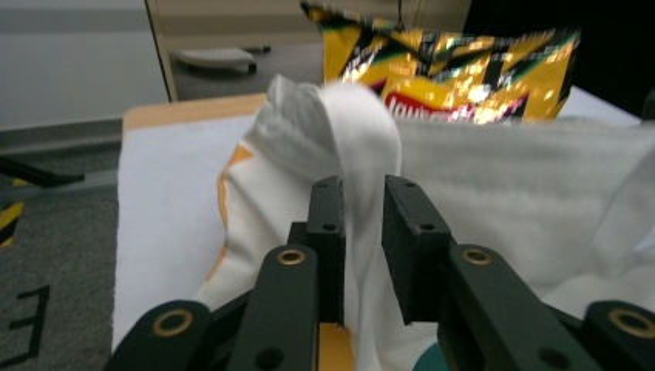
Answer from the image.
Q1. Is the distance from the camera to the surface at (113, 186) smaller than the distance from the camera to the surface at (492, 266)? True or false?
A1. False

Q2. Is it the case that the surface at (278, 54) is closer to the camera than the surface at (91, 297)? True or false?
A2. False

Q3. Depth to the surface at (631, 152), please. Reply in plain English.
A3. In camera coordinates, the surface at (631, 152) has a depth of 154 mm.

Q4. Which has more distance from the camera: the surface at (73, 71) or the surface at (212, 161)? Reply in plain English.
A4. Out of the surface at (212, 161) and the surface at (73, 71), the one further from the camera is the surface at (73, 71).

